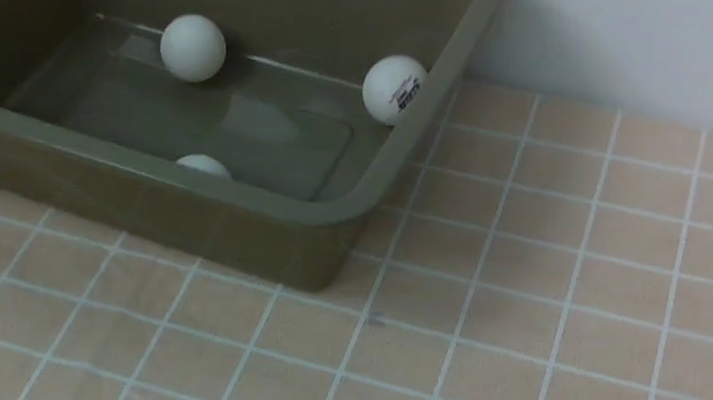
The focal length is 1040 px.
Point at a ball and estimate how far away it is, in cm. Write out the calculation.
Position in the image: (195, 50)
Opposite edges: (169, 24), (216, 72)
Size in pixels = √((216 - 169)² + (72 - 24)²) = 67 px
True size ≈ 4.0 cm
Depth = focal length · true size / size in pixels = 1040 · 4.0 / 67 = 62.1 cm
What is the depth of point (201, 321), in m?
0.55
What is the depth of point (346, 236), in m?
0.50
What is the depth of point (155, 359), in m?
0.53
